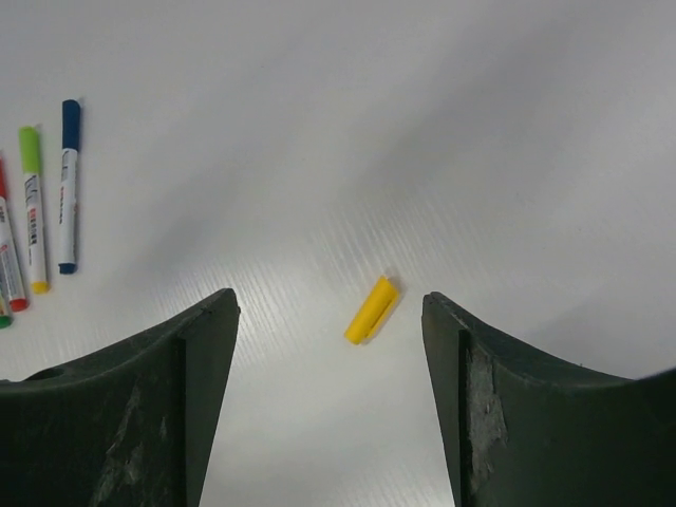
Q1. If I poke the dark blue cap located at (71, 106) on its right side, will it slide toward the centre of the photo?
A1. no

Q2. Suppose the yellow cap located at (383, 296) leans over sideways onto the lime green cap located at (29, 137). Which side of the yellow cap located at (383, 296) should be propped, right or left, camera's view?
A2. left

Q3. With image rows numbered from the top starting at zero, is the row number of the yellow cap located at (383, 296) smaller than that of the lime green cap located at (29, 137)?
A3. no

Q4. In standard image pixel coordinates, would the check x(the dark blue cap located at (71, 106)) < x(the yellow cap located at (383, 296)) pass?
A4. yes

